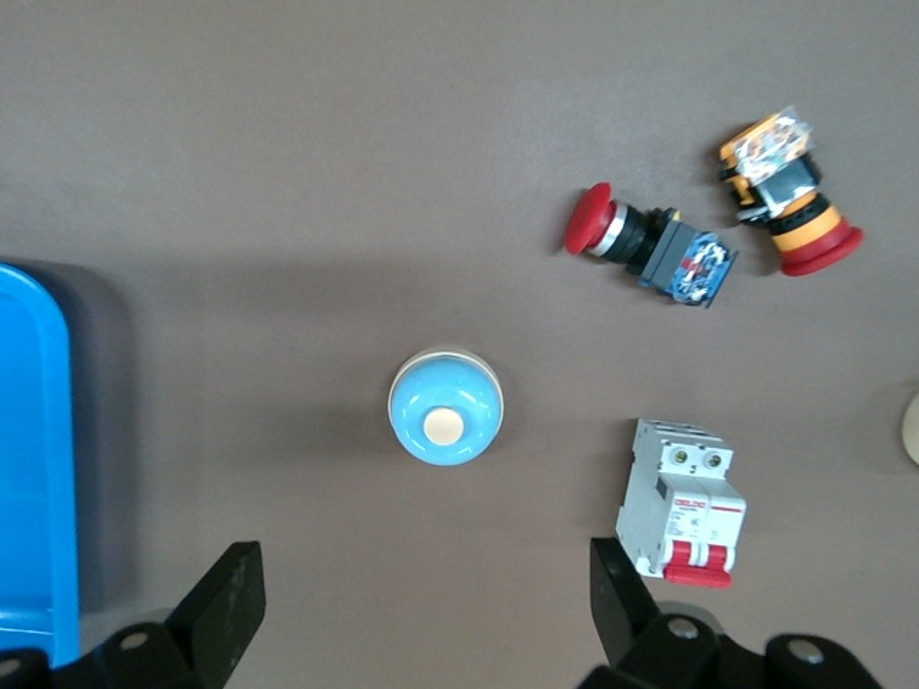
- What's the grasp width for the white-and-red circuit breaker at pixel 682,504 in centimetres?
- 6.6 centimeters.
